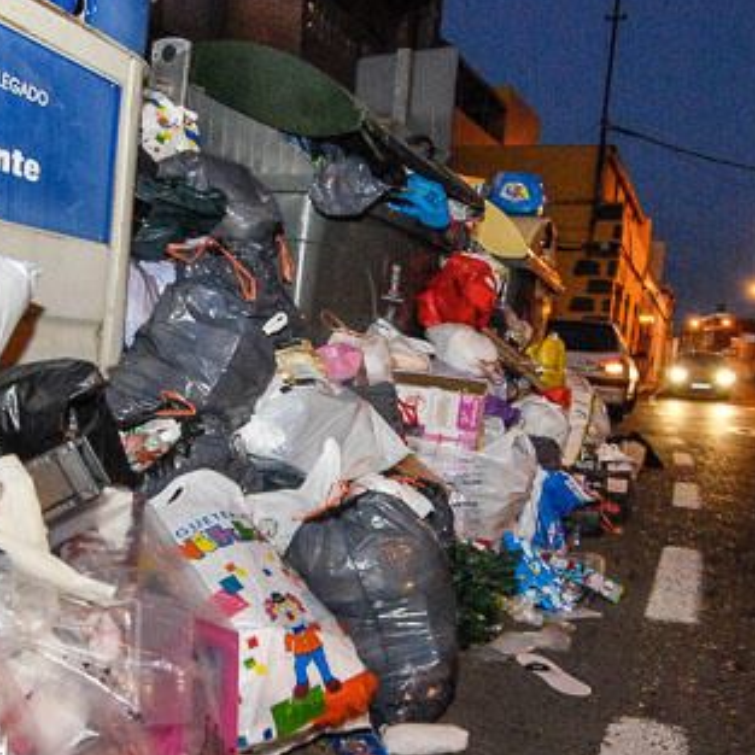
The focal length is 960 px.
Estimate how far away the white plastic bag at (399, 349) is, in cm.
455.1
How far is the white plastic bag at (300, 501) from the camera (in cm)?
278.9
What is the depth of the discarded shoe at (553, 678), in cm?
311.7
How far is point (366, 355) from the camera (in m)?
4.109
